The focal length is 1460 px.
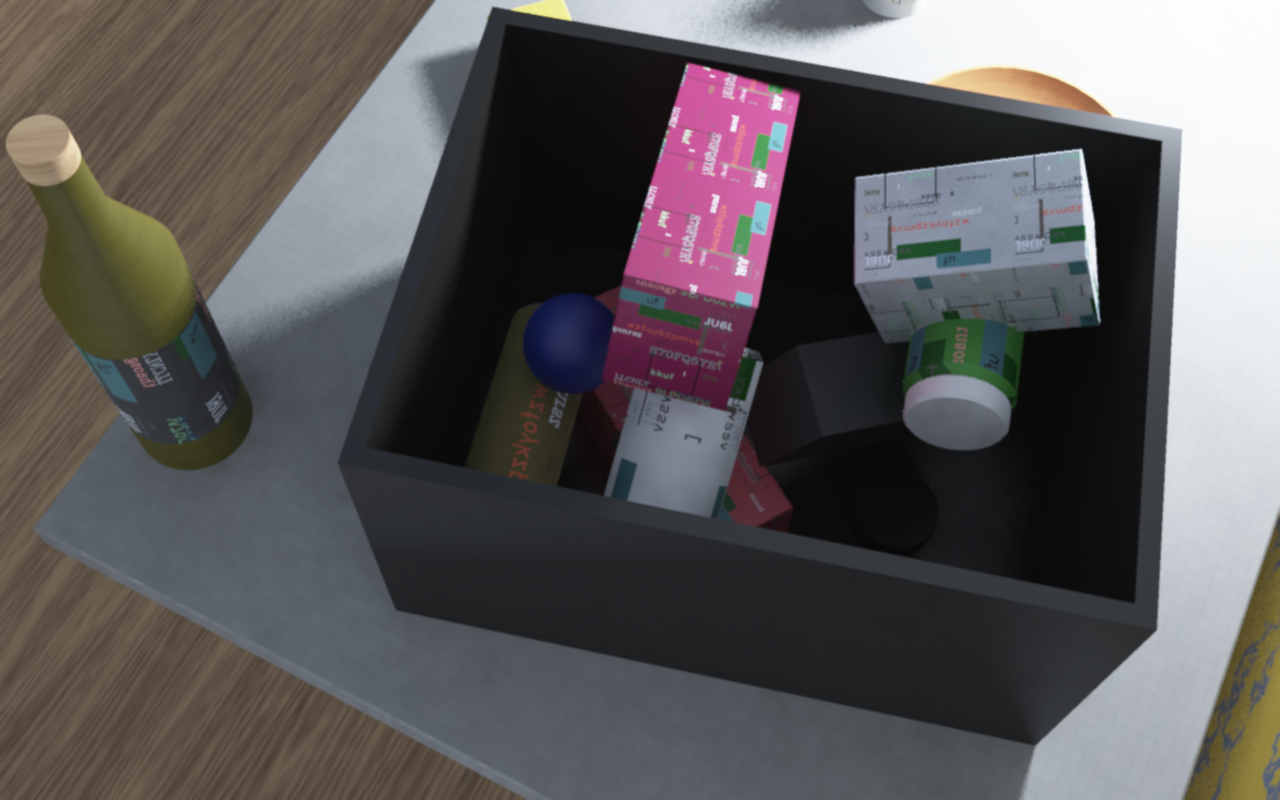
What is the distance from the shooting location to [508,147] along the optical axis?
3.031 ft

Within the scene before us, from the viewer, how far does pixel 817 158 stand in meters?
0.90

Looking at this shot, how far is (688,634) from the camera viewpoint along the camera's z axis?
835 mm

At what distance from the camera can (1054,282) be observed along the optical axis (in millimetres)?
757

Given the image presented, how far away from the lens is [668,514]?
2.324ft

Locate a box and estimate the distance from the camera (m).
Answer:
[703,239], 0.735 m

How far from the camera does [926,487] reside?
93.4cm

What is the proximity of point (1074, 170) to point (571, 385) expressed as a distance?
290 mm

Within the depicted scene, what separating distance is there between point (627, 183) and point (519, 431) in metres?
0.22

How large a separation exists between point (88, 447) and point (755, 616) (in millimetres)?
1154

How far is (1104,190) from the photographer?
86.5cm

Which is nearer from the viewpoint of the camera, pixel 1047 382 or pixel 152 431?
pixel 152 431

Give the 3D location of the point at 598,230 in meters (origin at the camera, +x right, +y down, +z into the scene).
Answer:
(-0.029, -0.118, 1.017)

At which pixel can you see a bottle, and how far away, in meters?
(131,307), 0.786 meters

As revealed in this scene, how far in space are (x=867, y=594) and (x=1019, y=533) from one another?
0.26m

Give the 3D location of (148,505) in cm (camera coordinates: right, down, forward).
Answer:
(-31.7, 6.8, 94.2)

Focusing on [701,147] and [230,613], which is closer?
[701,147]

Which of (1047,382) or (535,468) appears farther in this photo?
(1047,382)

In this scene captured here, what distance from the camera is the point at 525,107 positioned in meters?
0.91
